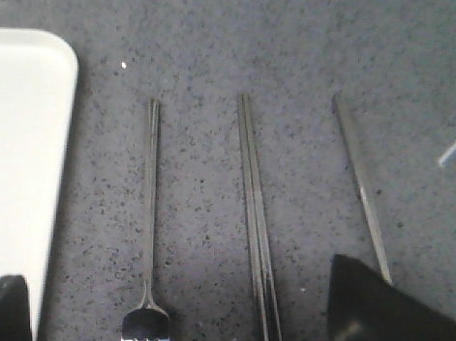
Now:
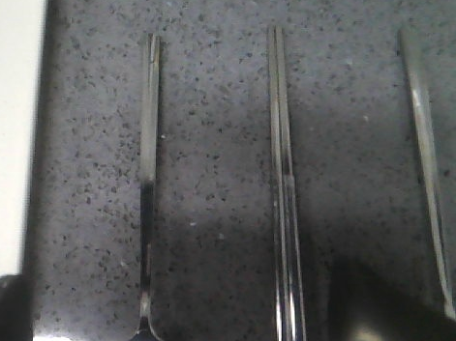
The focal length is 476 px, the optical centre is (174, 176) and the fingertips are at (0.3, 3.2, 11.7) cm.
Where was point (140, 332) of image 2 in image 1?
[143, 306]
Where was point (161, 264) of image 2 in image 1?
[159, 259]
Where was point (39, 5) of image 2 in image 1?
[71, 78]
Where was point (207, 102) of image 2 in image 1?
[194, 143]
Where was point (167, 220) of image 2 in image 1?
[164, 226]
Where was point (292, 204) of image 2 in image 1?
[261, 212]
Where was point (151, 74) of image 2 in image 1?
[152, 125]
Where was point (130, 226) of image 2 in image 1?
[134, 230]
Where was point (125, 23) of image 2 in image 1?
[133, 92]
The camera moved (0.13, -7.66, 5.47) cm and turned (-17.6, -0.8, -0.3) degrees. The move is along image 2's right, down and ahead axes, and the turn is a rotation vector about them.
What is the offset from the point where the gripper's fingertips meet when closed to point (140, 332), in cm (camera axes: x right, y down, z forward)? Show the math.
Match in image 1: (143, 306)
Lens distortion: small
Without the rotation = (143, 306) rotated by (17.6, 0.8, 0.3) degrees = (150, 156)
Shift in y = 156 − 332 = -176 px
Pixels from centre = 156 − 176 = -20 px
Depth = (focal length × move down − pixels from centre × move ahead) / shift = (476 × (-7.66) − (-20) × 5.47) / (-176) = (-3646.16 − (-109.4)) / (-176) = -3536.76 / (-176) = 20.1 cm
Right of the camera = (x − centre x) × depth / focal length = (140 − 174) × 20.1 / 476 = -1.4 cm
Down from the camera = (y − centre y) × depth / focal length = (332 − 176) × 20.1 / 476 = 6.6 cm
Offset = (right, down, depth) − fingertips = (-1.4, 6.6, 20.1) − (0.3, 3.2, 11.7) = (-1.7, 3.4, 8.4) cm
Between the fingers? no
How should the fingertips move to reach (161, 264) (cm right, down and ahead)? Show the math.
Match in image 1: (159, 259)
Lens distortion: small
Without the rotation = (159, 259) rotated by (17.6, 0.8, 0.3) degrees = (166, 112)
Shift in y = 112 − 264 = -152 px
Pixels from centre = 112 − 176 = -64 px
Depth = (focal length × move down − pixels from centre × move ahead) / shift = (476 × (-7.66) − (-64) × 5.47) / (-152) = (-3646.16 − (-350.08)) / (-152) = -3296.08 / (-152) = 21.7 cm
Right of the camera = (x − centre x) × depth / focal length = (161 − 174) × 21.7 / 476 = -0.6 cm
Down from the camera = (y − centre y) × depth / focal length = (264 − 176) × 21.7 / 476 = 4.0 cm
Offset = (right, down, depth) − fingertips = (-0.6, 4.0, 21.7) − (0.3, 3.2, 11.7) = (-0.9, 0.8, 10.0) cm
Between the fingers? no
